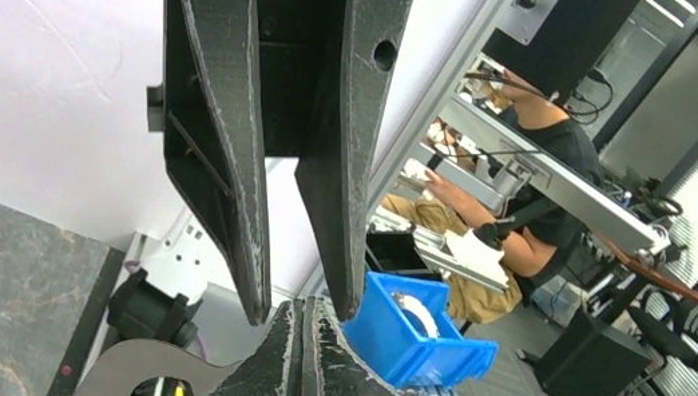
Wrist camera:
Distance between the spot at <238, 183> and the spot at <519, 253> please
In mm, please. roughly 1390 mm
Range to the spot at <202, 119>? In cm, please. roughly 19.3 cm
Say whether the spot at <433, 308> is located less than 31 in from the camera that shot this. no
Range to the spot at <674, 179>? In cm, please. roughly 449.8 cm
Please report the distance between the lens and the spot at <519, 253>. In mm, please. roughly 1471 mm
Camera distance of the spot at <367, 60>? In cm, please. roughly 17.8 cm
